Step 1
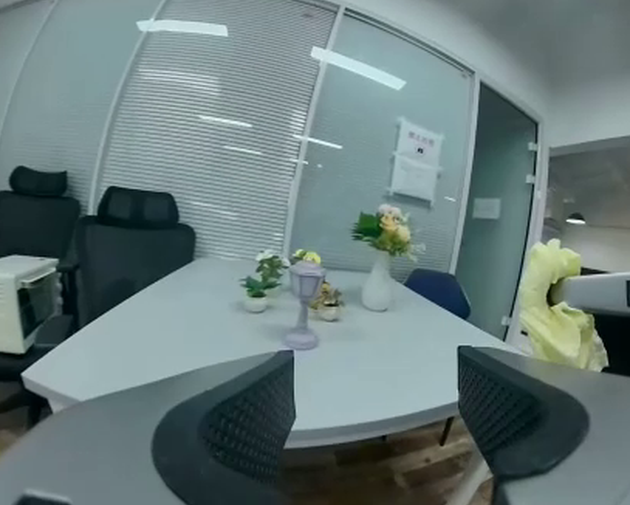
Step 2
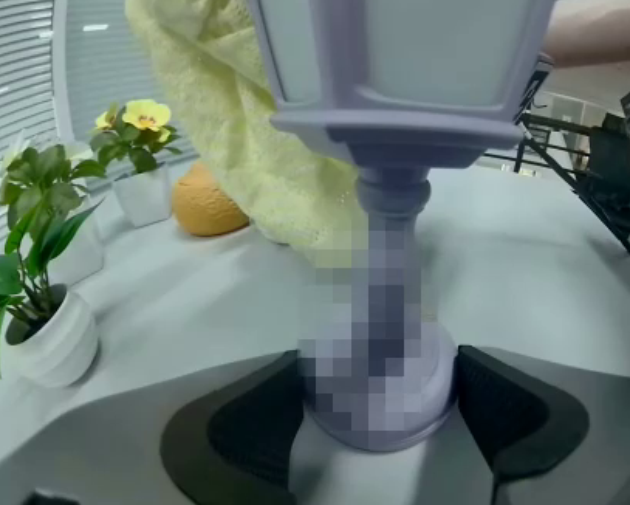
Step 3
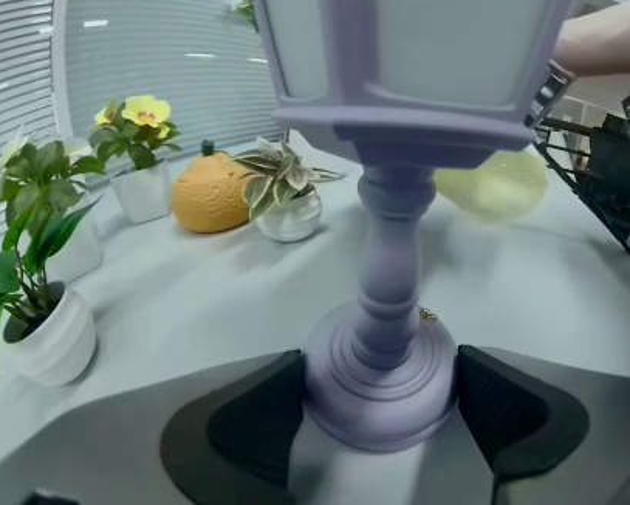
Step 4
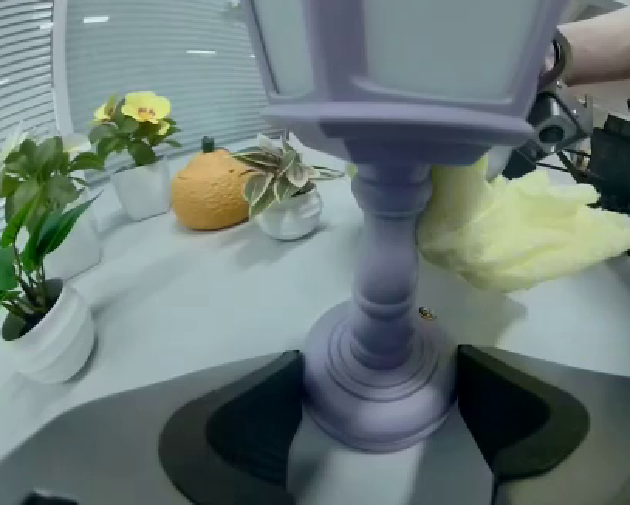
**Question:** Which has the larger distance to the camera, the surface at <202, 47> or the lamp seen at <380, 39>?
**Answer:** surface at <202, 47>

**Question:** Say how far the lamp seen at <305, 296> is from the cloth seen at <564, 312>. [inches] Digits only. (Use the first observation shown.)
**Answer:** 16.8

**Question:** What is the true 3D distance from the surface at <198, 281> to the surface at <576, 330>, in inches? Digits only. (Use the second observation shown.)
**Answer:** 10.9

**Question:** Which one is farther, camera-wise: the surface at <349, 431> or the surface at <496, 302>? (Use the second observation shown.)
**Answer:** surface at <496, 302>

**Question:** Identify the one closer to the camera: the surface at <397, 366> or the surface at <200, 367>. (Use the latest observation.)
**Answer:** surface at <397, 366>

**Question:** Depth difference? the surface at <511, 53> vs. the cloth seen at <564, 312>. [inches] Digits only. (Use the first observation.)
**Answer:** 43.3

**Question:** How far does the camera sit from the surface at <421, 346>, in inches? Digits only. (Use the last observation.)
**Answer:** 3.6

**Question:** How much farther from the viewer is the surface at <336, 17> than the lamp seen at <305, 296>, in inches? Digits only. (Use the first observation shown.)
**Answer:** 24.0

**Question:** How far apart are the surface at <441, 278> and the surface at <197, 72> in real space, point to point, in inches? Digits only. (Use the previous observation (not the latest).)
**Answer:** 35.9

